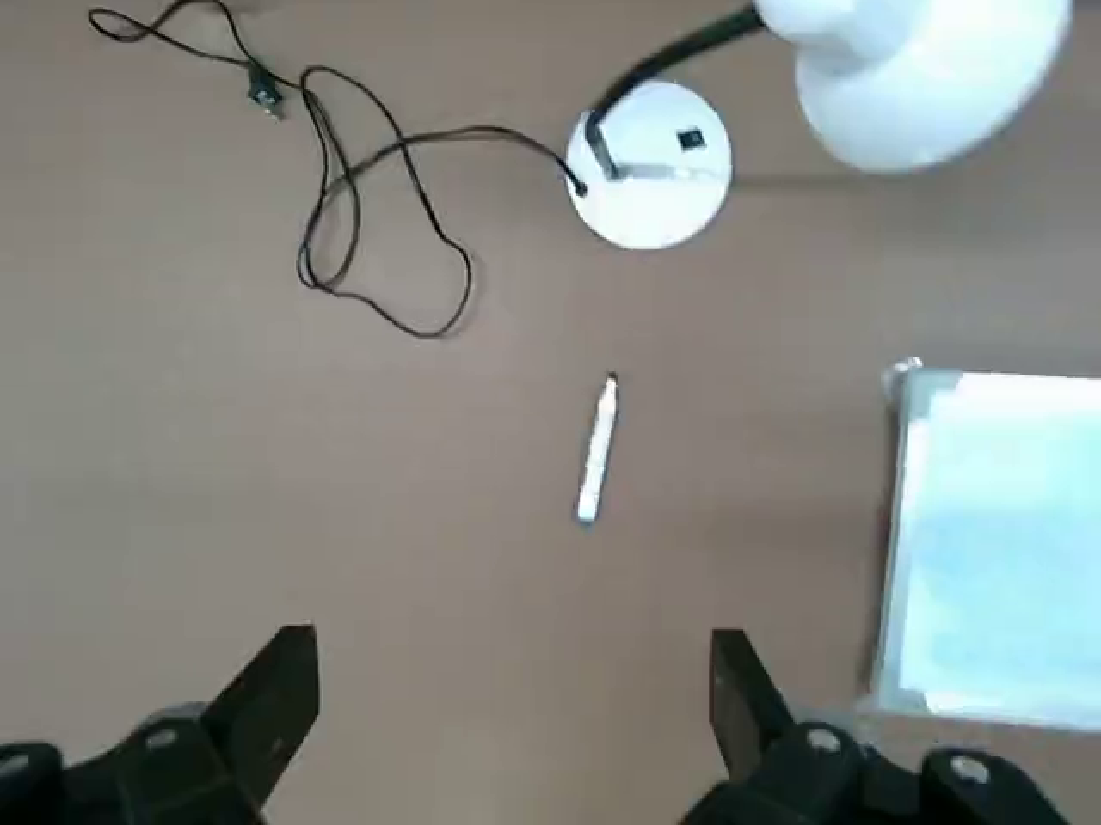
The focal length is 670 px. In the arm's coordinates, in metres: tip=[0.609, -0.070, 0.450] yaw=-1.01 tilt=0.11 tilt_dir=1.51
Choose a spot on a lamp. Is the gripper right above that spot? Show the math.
Lamp: at (904, 81)
Going straight down, the gripper lands at: (596, 447)
Offset right in the image ≈ 0.146 m
Offset up in the image ≈ 0.192 m
Image right, in the arm's axes = (cos(yaw), sin(yaw)) = (cos(-1.01), sin(-1.01)) = (0.532, -0.847)
Image up, in the arm's axes = (-sin(yaw), cos(yaw)) = (0.847, 0.532)
Move = offset right × image right + offset up × image up = 0.146 × (0.532, -0.847) + 0.192 × (0.847, 0.532) = (0.240, -0.022) m
New position = tip + move = (0.609, -0.070) + (0.240, -0.022) = (0.849, -0.092) m
Length of the move = √(0.240² + (-0.022)²) = 0.241 m
Lined up (within 0.02 m)? 0.241 ≥ 0.02, so no
